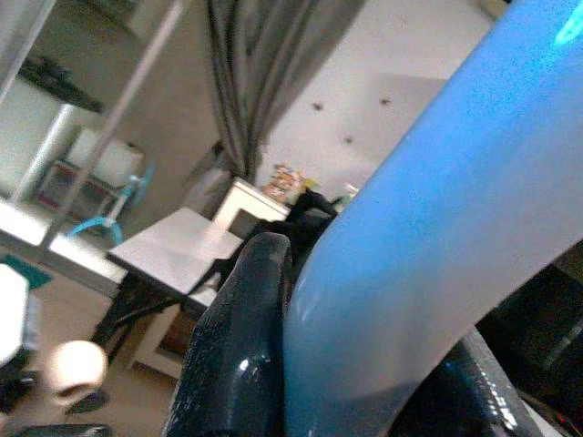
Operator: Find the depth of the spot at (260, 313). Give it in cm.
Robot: around 6.3cm
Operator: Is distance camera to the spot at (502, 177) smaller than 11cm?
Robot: yes
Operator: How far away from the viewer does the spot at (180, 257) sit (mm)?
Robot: around 864mm
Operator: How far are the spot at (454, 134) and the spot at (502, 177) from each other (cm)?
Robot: around 1.1cm
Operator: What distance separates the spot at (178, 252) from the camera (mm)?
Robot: around 881mm
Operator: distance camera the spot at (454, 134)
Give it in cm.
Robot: around 6.3cm
